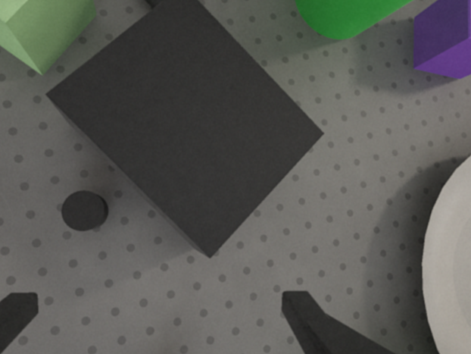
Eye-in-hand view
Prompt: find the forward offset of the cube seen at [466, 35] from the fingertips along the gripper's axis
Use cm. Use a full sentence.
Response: Moving straight along its axis, the tool tip reaches the level of the cube seen at [466, 35] after 10.2 centimetres.

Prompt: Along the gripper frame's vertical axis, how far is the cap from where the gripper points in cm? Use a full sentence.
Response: Measured in the wrist cam image, the cap's vertical distance from the end effector's aim line is 1.8 centimetres up.

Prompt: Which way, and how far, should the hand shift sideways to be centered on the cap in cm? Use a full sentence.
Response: The arm's lateral step to align the jaws with the cap is 4.6 centimetres to the left.

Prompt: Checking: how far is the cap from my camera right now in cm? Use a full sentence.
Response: The cap appears at a camera distance of 16.1 centimetres.

